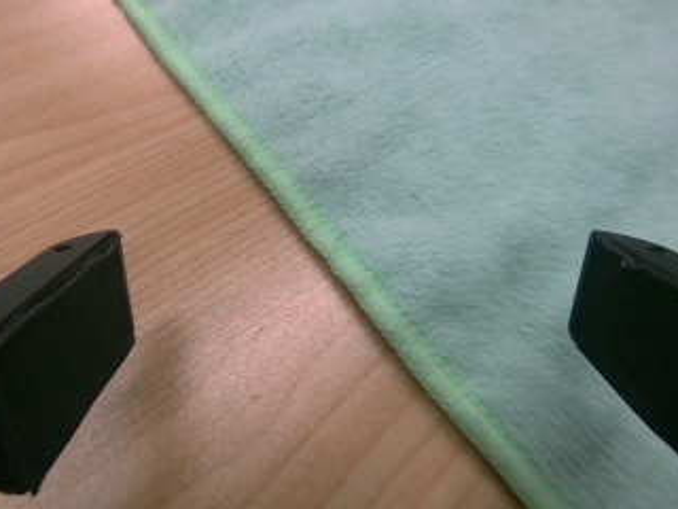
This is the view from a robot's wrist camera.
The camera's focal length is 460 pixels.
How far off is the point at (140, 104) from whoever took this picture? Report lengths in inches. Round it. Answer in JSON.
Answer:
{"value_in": 5}
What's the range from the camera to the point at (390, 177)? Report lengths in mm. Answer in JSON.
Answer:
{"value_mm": 133}
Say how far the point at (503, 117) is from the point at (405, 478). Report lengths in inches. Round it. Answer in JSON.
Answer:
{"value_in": 4}
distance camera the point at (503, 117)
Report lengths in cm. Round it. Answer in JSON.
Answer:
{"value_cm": 15}
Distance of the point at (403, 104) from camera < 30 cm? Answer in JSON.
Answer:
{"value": true}
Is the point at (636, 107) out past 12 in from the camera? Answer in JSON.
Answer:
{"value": false}
